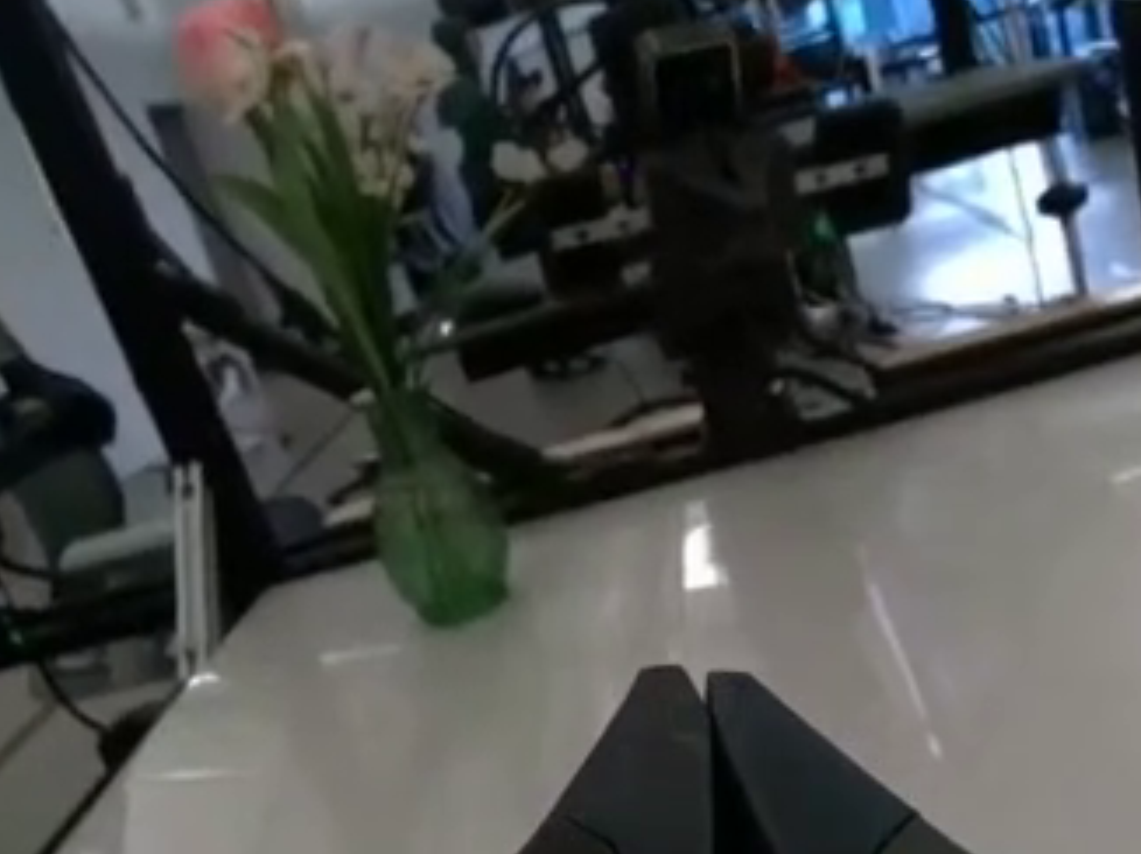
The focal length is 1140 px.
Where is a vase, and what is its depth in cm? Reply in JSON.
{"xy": [439, 533], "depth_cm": 62.0}
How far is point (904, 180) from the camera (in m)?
0.569
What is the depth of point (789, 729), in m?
0.090
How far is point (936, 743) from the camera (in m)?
0.402
